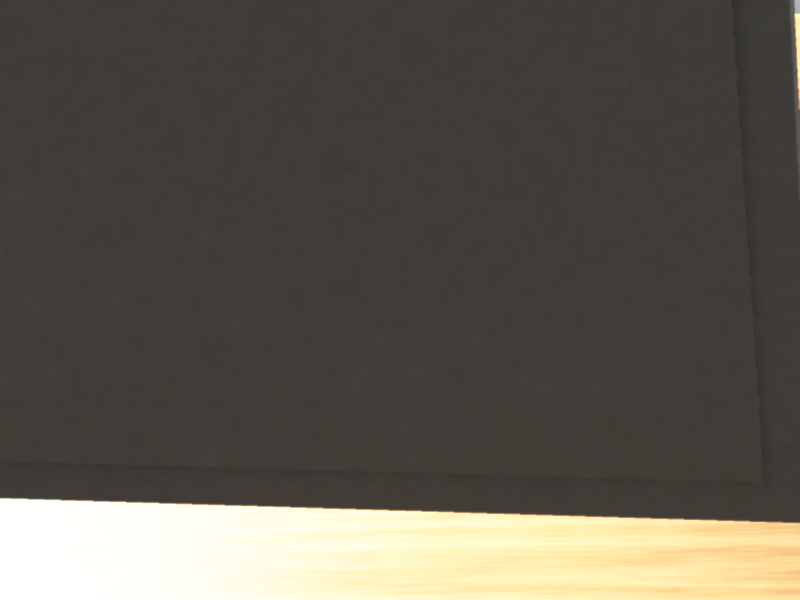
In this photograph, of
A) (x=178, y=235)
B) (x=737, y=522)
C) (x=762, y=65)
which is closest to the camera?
(x=762, y=65)

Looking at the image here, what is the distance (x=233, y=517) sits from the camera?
2.435 feet

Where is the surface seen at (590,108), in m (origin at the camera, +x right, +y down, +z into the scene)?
(0.031, -0.032, 0.455)

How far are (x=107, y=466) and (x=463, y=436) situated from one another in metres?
0.072

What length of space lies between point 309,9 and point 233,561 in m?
0.303

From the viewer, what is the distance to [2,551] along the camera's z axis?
74.4 cm

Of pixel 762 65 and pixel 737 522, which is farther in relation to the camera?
pixel 737 522

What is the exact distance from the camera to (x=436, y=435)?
51.1 centimetres

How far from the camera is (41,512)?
754 millimetres

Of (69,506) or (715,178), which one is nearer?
(715,178)

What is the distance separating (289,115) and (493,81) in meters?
0.037

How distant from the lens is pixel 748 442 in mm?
499

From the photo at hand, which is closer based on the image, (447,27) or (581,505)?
(447,27)

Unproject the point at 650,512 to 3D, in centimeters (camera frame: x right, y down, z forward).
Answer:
(4.7, 4.0, 51.6)

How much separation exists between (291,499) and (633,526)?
0.207 metres

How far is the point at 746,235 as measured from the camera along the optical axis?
467mm

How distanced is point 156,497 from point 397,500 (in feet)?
0.158

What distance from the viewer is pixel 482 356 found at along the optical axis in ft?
1.628

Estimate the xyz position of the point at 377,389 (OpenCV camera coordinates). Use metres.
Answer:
(-0.004, 0.016, 0.506)

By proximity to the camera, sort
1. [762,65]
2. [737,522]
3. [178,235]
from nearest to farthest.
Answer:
[762,65], [178,235], [737,522]

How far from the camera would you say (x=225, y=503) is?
53.4cm

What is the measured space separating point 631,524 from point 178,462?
0.220 m

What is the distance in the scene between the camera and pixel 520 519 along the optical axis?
28.63 inches
